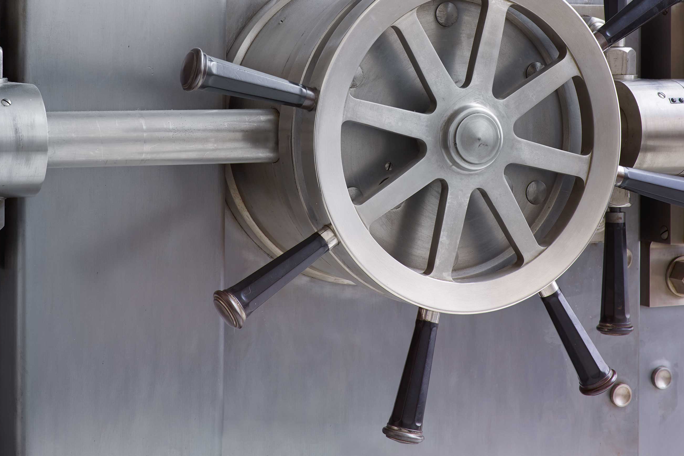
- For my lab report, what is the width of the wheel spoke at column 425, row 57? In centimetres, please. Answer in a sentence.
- The true width of the wheel spoke at column 425, row 57 is 3.0 cm.
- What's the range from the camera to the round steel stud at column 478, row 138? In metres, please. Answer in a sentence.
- From the lens, the round steel stud at column 478, row 138 is about 1.185 m away.
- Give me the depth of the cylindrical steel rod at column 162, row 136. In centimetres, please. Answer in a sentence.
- The cylindrical steel rod at column 162, row 136 sits 115.0 cm from the camera.
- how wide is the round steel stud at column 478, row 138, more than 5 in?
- nope
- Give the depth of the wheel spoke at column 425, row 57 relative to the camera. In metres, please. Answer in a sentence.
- From the viewpoint of this photo, the wheel spoke at column 425, row 57 is 1.197 m away.
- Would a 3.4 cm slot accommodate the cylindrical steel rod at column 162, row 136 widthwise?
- nope
